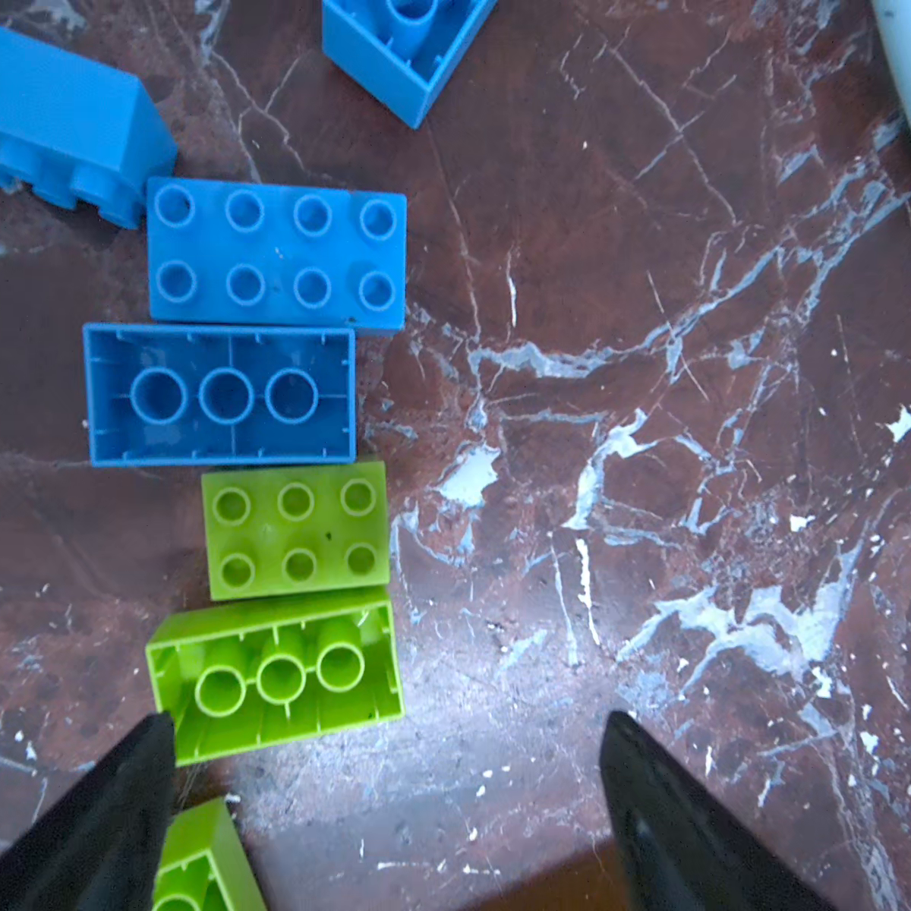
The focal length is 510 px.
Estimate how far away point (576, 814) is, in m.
0.177
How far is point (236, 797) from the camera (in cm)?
16.2
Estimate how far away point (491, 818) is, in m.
0.173
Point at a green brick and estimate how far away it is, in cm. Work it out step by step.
Pixel: (270, 672)
Endpoints: (154, 695), (395, 643)
Span in pixels = √((395 - 154)² + (695 - 643)²) = 247 px
Real span ≈ 6.5 cm
Distance = focal length × real span / span in pixels = 510 × 6.5 / 247 = 13.4 cm
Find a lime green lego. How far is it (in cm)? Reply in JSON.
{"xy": [204, 874], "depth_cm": 14.6}
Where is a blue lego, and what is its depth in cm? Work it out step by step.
Pixel: (260, 254)
Endpoints: (148, 248), (405, 264)
Span in pixels = √((405 - 148)² + (264 - 248)²) = 257 px
Real span ≈ 6.2 cm
Distance = focal length × real span / span in pixels = 510 × 6.2 / 257 = 12.3 cm
